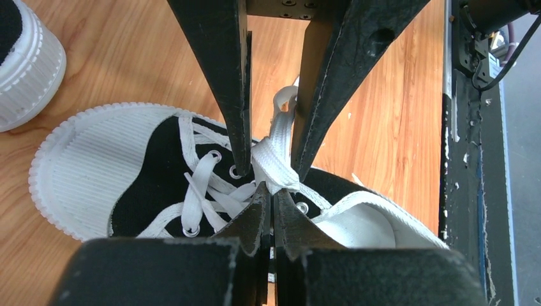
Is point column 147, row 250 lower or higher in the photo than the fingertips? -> Lower
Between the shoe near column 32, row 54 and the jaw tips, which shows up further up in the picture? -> The shoe near column 32, row 54
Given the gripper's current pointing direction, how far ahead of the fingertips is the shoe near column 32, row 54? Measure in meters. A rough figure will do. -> 0.04 m
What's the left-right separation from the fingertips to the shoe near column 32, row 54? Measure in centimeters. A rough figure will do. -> Left 12 cm
